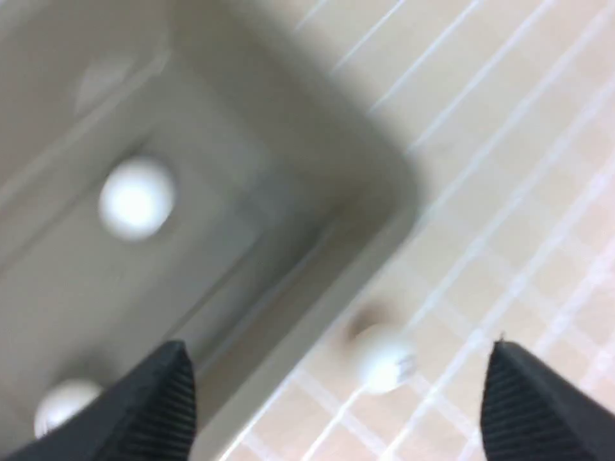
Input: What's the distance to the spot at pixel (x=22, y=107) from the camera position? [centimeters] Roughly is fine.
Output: Somewhere near 31 cm.
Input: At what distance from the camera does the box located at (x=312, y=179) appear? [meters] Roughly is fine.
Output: I'd say 0.37 m.
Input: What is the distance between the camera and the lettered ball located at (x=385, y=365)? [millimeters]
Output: It's 352 mm away.
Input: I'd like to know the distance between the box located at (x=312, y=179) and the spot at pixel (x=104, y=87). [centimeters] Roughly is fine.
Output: Estimated: 14 cm.
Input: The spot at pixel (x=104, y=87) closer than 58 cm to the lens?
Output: yes
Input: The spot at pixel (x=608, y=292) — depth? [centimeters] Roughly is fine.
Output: Around 44 cm.
